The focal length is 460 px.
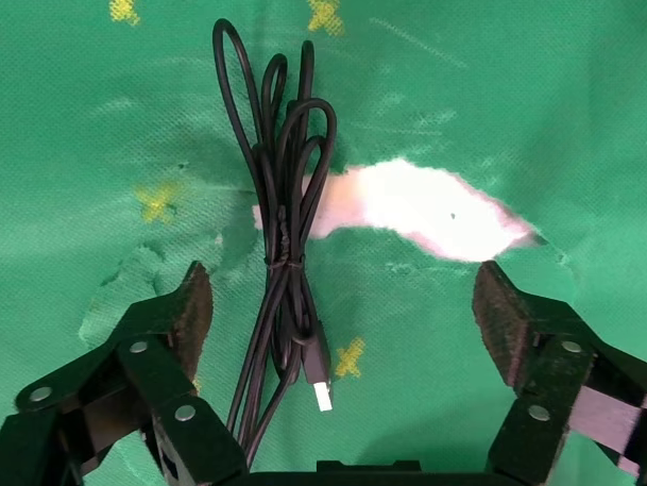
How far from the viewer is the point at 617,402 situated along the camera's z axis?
0.098 meters

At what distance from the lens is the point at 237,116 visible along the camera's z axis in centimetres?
15.3

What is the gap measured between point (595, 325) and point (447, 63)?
0.116m

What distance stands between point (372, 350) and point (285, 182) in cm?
7.1

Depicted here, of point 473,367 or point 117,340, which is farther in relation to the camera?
point 473,367

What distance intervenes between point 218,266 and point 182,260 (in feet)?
0.042

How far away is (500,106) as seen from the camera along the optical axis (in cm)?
16.7

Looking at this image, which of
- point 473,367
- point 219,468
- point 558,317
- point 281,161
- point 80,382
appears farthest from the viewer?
point 473,367

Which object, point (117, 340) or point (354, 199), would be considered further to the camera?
point (354, 199)

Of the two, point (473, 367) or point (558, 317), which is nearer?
point (558, 317)

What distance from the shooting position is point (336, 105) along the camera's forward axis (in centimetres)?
16.1

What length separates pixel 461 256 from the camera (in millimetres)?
173

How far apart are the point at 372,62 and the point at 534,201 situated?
7.8 cm

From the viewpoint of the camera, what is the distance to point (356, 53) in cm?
16.0

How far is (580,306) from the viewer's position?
18.1 centimetres

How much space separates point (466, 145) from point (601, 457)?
0.142 meters

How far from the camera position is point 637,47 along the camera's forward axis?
17.0cm

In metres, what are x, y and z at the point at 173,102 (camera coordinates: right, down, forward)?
(-0.051, -0.047, 0.156)

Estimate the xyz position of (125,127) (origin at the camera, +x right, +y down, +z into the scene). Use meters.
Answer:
(-0.067, -0.039, 0.156)

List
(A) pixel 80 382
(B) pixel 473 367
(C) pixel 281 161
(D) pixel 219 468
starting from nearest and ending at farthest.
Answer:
(D) pixel 219 468, (A) pixel 80 382, (C) pixel 281 161, (B) pixel 473 367

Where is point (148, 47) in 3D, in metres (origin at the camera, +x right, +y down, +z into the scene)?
(-0.058, -0.065, 0.153)

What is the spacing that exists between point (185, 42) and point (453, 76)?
9.2 centimetres

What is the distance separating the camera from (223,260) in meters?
0.165
